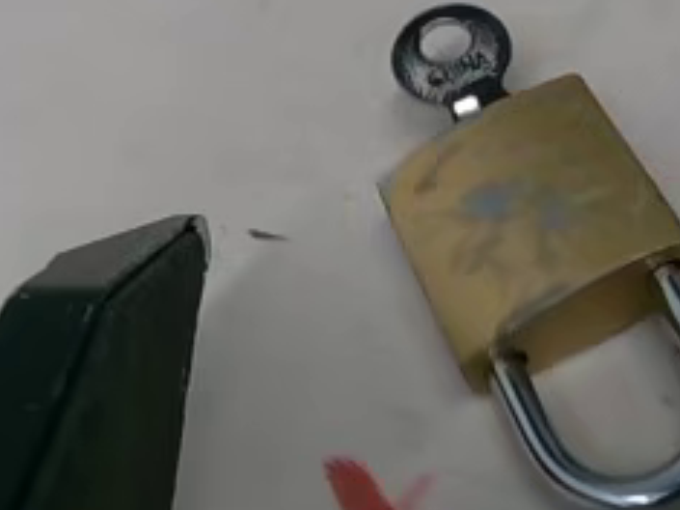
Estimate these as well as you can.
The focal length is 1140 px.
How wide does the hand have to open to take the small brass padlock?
24 mm
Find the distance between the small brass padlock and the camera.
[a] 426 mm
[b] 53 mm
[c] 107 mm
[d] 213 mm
c
